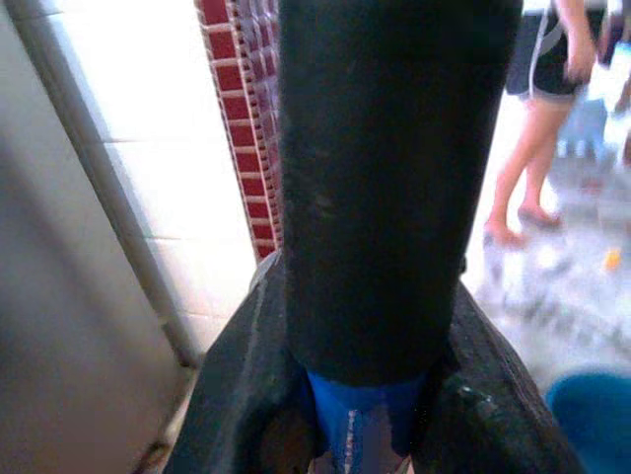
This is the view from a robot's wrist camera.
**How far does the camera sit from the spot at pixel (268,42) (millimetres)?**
Around 679 millimetres

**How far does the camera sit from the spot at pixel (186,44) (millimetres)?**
Around 637 millimetres

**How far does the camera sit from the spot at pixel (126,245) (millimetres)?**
Around 868 millimetres

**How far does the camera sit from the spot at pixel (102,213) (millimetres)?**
Around 785 millimetres

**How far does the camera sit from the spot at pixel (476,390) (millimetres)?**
Around 57 millimetres

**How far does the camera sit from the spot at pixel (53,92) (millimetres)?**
Around 701 millimetres

